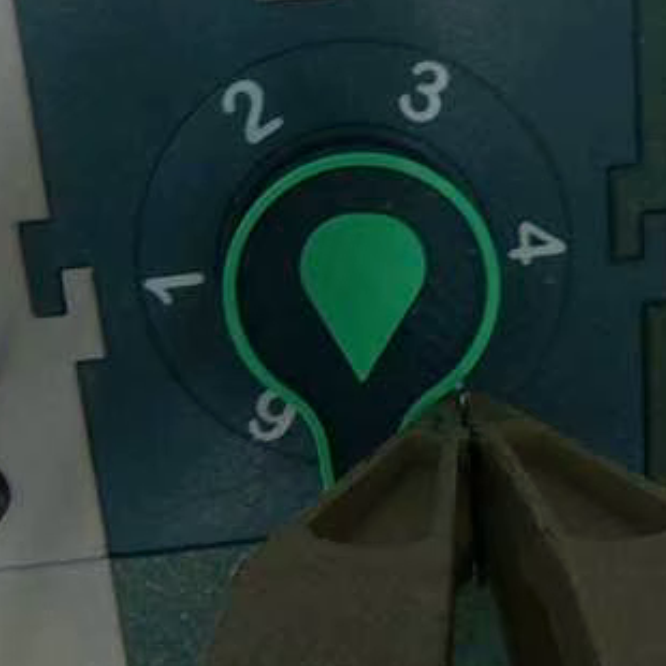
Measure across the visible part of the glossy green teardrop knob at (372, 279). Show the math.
Real size ≈ 4.3 cm
Opposite edges: (251, 369), (474, 204)
Size in the image = √((474 − 251)² + (369 − 204)²) = 277 px
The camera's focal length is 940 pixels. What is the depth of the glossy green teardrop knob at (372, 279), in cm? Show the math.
Depth = focal length × real size ÷ size in the image = 940 × 4.3 ÷ 277 = 14.6 cm
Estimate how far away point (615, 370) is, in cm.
16.9
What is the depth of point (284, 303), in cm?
14.7
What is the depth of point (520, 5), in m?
0.154
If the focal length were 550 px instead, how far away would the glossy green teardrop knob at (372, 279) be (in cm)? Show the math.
Depth = focal length × real size ÷ size in the image = 550 × 4.3 ÷ 277 = 8.5 cm
